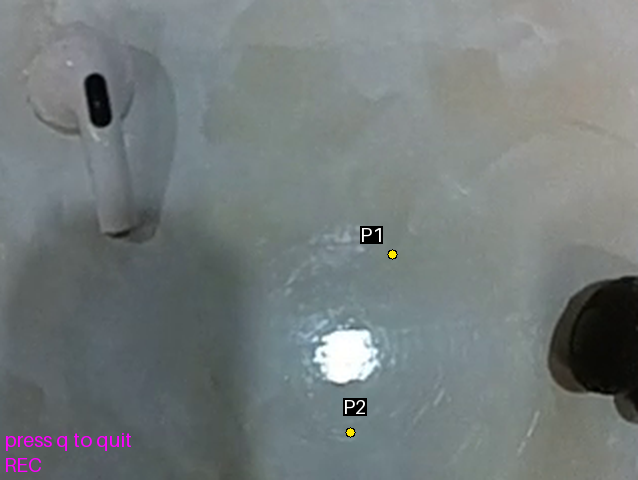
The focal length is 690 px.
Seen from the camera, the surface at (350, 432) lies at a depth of 0.102 m.
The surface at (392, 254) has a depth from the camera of 0.107 m.
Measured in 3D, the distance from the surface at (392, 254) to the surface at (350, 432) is 0.029 m.
